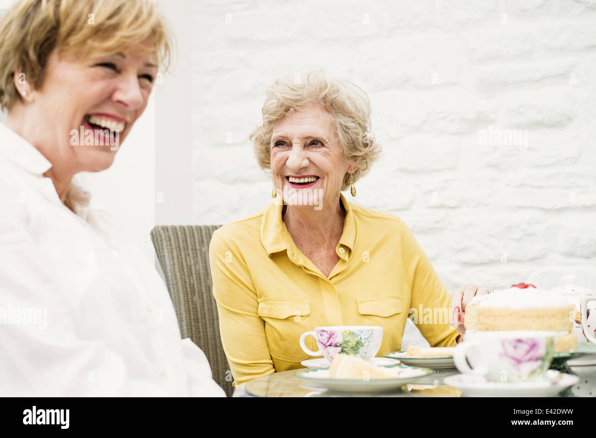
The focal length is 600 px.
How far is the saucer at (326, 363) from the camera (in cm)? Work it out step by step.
Opposite edges: (300, 363), (400, 362)
Physical size ≈ 18.9 cm
Apparent size = √((400 − 300)² + (363 − 362)²) = 100 px
Depth = focal length × physical size / apparent size = 600 × 18.9 / 100 = 113.4 cm
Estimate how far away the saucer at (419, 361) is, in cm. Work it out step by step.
Opposite edges: (383, 356), (454, 364)
Physical size ≈ 13.6 cm
Apparent size = √((454 − 383)² + (364 − 356)²) = 71 px
Depth = focal length × physical size / apparent size = 600 × 13.6 / 71 = 114.9 cm
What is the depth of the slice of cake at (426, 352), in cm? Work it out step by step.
Opposite edges: (405, 351), (453, 352)
Physical size ≈ 9.5 cm
Apparent size = √((453 − 405)² + (352 − 351)²) = 48 px
Depth = focal length × physical size / apparent size = 600 × 9.5 / 48 = 118.8 cm
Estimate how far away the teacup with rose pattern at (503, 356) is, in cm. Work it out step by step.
Opposite edges: (452, 356), (552, 356)
Physical size ≈ 13.1 cm
Apparent size = 552 − 452 = 100 px
Depth = focal length × physical size / apparent size = 600 × 13.1 / 100 = 78.6 cm
